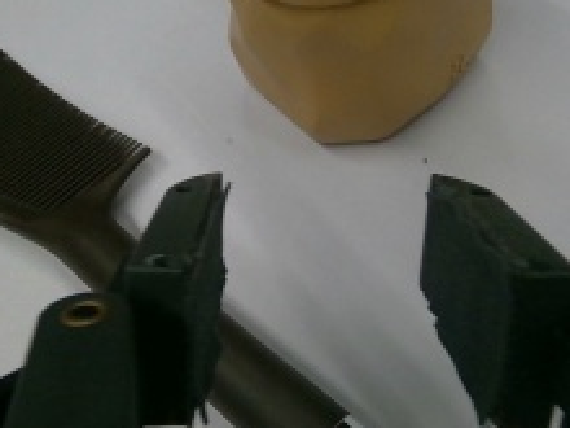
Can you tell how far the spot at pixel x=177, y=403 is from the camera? 7.5 cm.
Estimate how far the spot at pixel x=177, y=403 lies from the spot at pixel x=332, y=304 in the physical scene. 8.7 cm.
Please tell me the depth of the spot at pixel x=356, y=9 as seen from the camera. 13.6 cm.
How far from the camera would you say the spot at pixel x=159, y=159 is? 19.2 cm.
